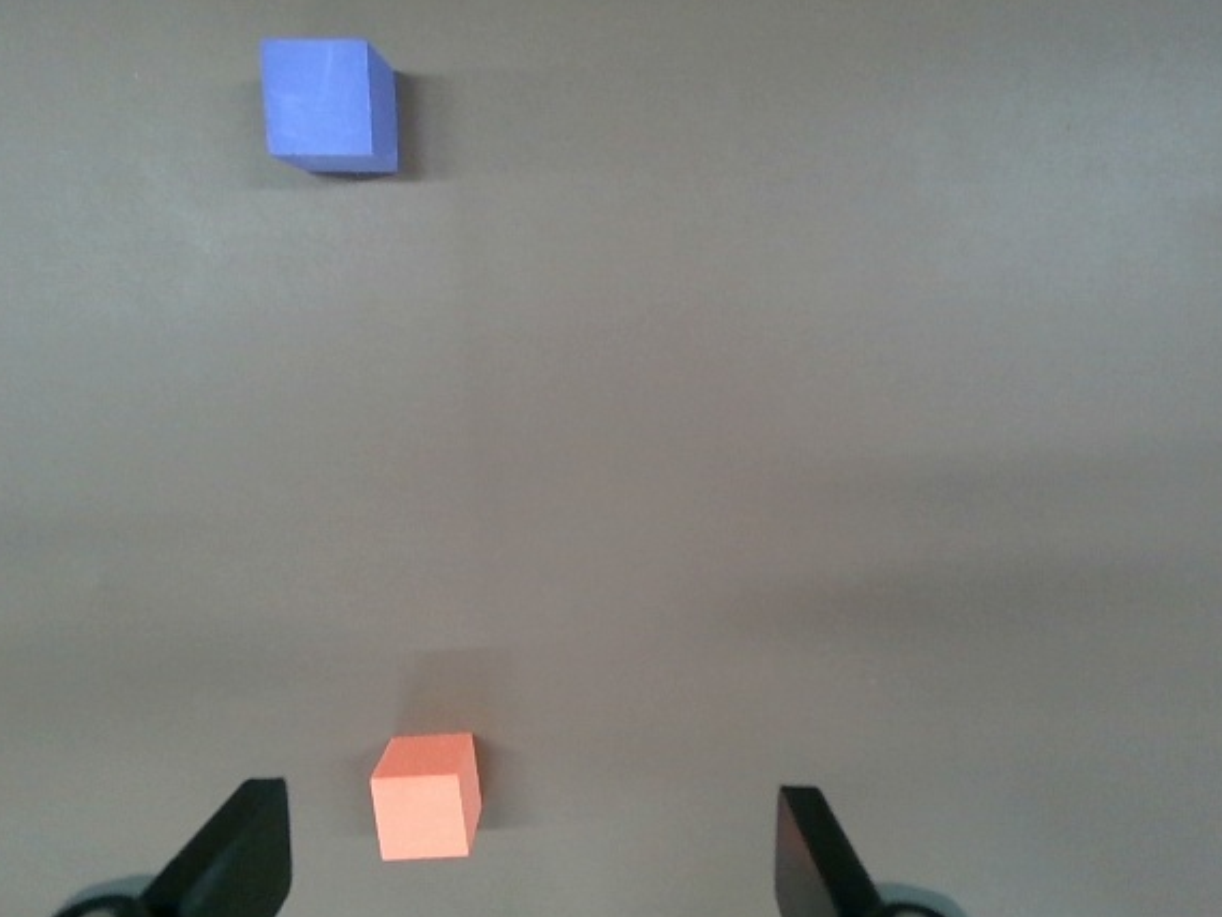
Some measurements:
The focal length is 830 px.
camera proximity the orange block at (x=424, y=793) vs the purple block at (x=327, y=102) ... The purple block
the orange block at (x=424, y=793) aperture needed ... 7.9 cm
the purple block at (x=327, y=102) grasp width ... 7.6 cm
